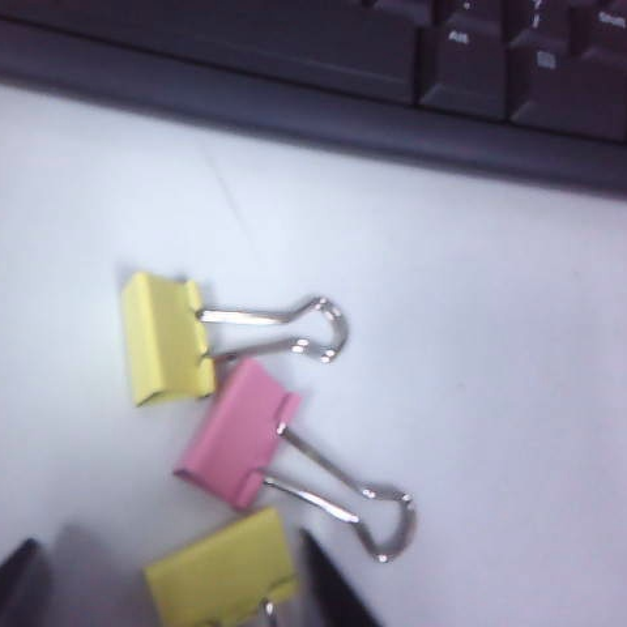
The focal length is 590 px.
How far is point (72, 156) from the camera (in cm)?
13.4
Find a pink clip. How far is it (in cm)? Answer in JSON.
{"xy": [225, 460], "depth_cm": 10.7}
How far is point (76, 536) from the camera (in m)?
0.10
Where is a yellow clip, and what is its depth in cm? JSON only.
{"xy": [217, 580], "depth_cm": 10.1}
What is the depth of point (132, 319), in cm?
11.8
